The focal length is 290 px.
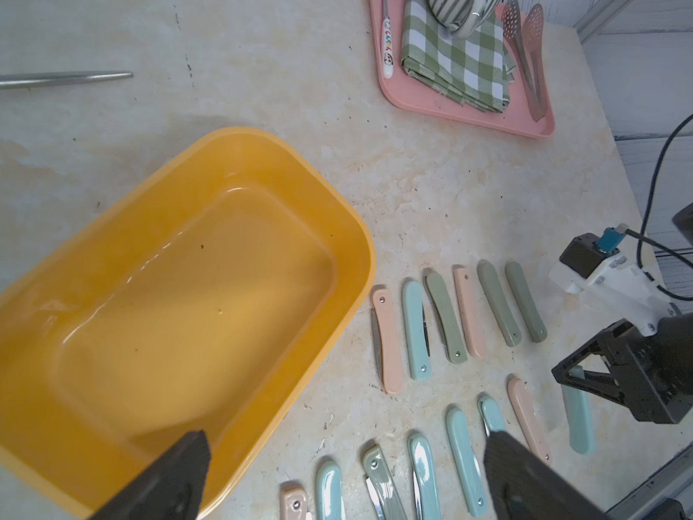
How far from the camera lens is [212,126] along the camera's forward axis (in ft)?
0.85

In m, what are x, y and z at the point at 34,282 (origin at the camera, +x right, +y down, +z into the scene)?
(-0.177, 0.012, 0.158)

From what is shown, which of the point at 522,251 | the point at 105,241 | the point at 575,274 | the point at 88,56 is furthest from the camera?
the point at 522,251

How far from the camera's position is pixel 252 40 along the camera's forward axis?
295 millimetres

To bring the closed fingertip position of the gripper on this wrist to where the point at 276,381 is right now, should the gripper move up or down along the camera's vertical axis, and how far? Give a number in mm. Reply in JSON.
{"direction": "down", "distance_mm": 38}

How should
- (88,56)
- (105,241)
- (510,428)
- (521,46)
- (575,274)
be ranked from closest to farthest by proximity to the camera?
(105,241) → (88,56) → (575,274) → (510,428) → (521,46)

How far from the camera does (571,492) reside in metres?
0.07

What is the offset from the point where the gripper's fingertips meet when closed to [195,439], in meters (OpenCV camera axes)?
(-0.042, -0.003, -0.010)

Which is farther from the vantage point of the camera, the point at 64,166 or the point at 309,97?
the point at 309,97

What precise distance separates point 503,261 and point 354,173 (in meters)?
0.25

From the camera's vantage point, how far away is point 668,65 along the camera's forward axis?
0.60m

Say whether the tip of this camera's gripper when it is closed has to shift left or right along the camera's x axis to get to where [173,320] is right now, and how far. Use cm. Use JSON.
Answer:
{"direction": "left", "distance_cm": 12.7}

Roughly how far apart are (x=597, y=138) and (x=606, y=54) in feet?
0.70

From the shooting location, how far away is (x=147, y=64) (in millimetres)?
240

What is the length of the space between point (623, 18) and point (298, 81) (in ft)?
2.29

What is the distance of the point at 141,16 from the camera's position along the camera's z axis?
245mm

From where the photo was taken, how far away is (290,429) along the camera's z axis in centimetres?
24.2

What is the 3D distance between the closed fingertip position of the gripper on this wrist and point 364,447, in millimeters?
209

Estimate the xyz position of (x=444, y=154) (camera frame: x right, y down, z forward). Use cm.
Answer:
(13.4, -13.5, 41.1)

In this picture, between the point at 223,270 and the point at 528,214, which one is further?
the point at 528,214

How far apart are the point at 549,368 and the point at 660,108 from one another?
579 mm

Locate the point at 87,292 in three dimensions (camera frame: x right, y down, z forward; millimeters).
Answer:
(-173, 21, 186)

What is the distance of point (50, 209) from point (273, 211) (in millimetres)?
156

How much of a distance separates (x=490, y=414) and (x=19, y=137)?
483mm

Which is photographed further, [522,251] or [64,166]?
[522,251]

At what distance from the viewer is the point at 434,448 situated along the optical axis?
30.6 centimetres

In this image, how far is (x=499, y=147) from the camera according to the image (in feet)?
1.56
